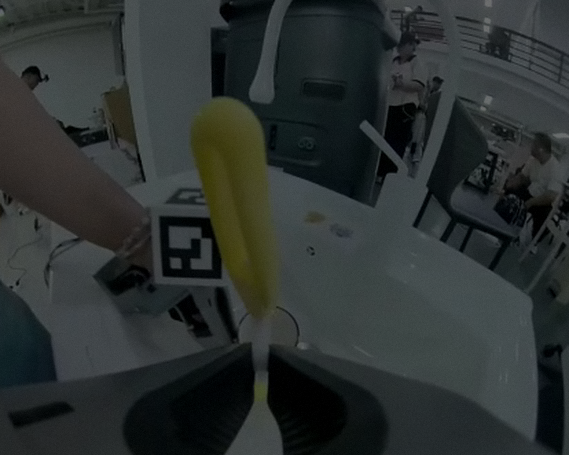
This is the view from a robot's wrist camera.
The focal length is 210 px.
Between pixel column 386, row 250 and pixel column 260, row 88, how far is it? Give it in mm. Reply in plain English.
The Euclidean distance from pixel column 260, row 88 to pixel column 386, row 250 measures 263 millimeters.
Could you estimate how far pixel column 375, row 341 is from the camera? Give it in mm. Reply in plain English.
The scene depth at pixel column 375, row 341 is 290 millimeters.
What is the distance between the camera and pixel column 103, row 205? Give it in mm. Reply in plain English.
Pixel column 103, row 205 sits 156 millimeters from the camera.
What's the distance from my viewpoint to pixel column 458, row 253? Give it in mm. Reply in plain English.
Measured from the camera, pixel column 458, row 253 is 275 millimeters away.
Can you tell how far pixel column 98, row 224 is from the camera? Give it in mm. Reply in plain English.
The z-distance from the camera to pixel column 98, row 224 is 157 millimeters.
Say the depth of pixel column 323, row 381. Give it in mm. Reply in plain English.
From the viewpoint of this photo, pixel column 323, row 381 is 64 millimeters away.
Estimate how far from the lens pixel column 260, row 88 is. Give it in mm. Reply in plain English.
The picture puts pixel column 260, row 88 at a depth of 217 millimeters.
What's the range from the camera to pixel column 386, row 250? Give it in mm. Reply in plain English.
The range from the camera to pixel column 386, row 250 is 278 millimeters.
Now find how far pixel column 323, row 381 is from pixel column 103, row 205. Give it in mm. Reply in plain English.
The direct distance between pixel column 103, row 205 and pixel column 323, row 381 works out to 223 millimeters.
